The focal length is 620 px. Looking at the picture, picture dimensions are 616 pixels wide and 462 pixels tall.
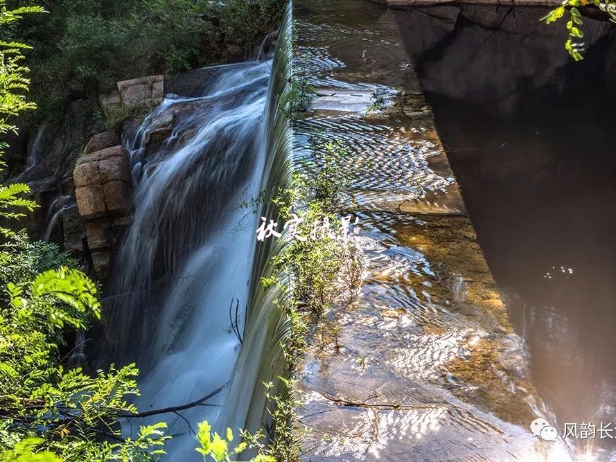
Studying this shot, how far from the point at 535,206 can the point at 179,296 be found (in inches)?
150

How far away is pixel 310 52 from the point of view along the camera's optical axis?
692 cm

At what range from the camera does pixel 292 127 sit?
5141mm

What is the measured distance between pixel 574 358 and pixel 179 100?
7.61m

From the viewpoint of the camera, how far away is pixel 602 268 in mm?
4513

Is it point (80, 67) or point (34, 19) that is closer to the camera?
point (80, 67)

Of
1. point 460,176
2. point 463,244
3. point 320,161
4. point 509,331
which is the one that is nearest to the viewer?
point 509,331

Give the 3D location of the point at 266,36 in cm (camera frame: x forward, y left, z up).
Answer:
(1022, 68, 319)

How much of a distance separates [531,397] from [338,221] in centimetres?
145

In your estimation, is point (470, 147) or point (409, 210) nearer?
point (409, 210)

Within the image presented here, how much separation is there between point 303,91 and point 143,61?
22.2ft

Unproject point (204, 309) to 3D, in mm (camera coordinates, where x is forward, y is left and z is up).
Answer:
(6226, 1032, -783)

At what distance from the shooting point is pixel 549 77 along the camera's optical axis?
756 cm

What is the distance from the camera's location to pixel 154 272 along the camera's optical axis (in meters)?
7.60

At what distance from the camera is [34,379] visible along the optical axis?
3.27m

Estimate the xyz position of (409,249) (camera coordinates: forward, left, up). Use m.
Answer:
(3.66, -0.60, -0.11)

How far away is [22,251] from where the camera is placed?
7.55 metres

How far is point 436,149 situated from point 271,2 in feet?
21.7

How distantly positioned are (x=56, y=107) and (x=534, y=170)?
9.38m

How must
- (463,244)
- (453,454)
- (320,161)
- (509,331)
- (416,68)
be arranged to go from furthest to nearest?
(416,68)
(320,161)
(463,244)
(509,331)
(453,454)

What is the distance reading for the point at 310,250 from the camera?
3.43m

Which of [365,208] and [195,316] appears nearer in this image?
[365,208]

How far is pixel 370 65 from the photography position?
6.63 metres
